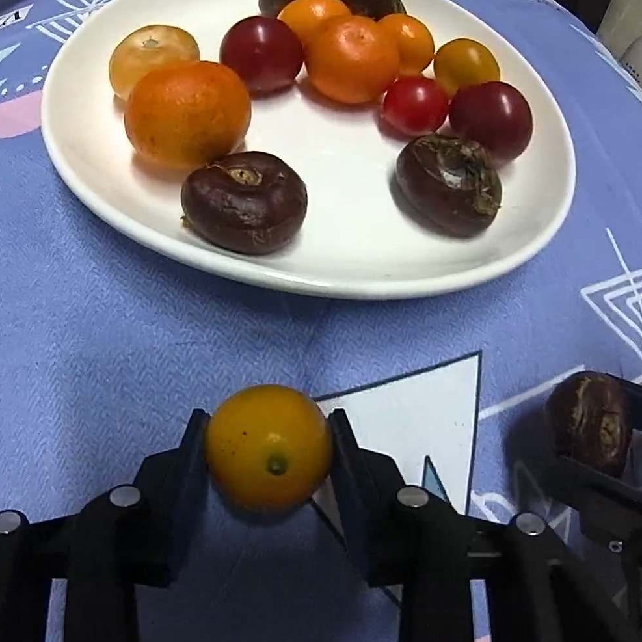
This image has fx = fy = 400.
Q: Depth check: which is nearer the camera, the yellow cherry tomato or the blue patterned tablecloth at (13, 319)? Tell me briefly.
A: The yellow cherry tomato is closer.
Q: Work out how far the white plate is from the camera's viewpoint. (Unit: centimeters) Tell me briefly.
A: Close to 10.6 cm.
Q: What's the minimum gripper opening that fits around the yellow cherry tomato, in centimeters? Tell me briefly.
A: Best guess: 3.3 cm.
